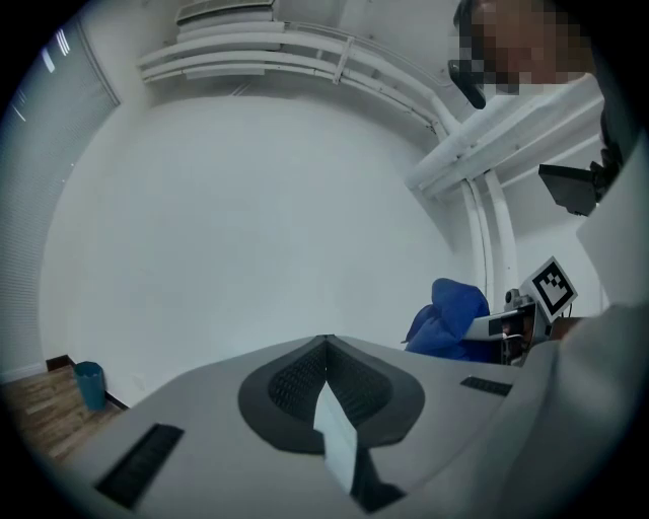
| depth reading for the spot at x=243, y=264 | 0.66 m |
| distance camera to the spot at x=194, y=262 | 0.60 m |
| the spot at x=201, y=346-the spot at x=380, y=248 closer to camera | The spot at x=201, y=346 |
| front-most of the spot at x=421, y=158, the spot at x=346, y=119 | The spot at x=346, y=119 |
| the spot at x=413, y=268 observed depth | 0.91 m |
